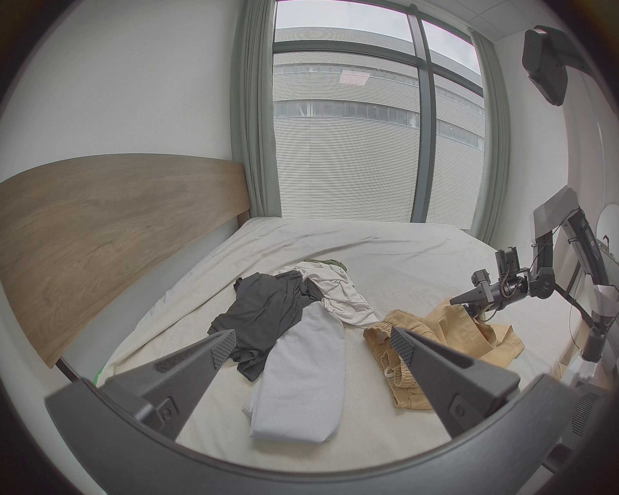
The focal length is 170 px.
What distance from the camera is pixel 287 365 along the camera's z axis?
0.283 m

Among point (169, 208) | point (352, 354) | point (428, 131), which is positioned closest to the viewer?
point (352, 354)

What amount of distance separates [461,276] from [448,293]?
7.74 inches

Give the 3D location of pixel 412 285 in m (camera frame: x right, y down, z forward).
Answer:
(0.387, 0.140, 0.553)

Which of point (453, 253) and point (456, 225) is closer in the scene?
point (453, 253)

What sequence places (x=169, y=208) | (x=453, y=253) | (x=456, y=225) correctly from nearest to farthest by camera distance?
(x=169, y=208), (x=453, y=253), (x=456, y=225)

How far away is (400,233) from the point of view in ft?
3.527

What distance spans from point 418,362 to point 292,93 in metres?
1.769

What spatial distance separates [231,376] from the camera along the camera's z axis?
0.846 feet

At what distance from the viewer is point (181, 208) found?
59.7 cm

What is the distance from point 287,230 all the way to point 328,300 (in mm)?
711

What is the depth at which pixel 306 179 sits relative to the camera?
142.5 cm

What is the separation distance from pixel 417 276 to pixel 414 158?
1.345 meters

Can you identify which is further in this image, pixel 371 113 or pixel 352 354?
pixel 371 113

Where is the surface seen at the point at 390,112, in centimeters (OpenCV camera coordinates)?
(73.9, -122.9, 116.5)

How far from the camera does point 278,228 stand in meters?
1.131

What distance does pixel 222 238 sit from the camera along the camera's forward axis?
3.443 ft

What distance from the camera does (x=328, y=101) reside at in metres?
1.154

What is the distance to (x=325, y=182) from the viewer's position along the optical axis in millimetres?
1437

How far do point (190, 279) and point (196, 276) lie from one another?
0.080 feet

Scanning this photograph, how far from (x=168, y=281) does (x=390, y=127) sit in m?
1.910

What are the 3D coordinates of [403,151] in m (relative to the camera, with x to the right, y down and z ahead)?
(0.888, -0.903, 1.307)

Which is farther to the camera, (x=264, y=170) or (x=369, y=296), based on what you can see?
(x=264, y=170)
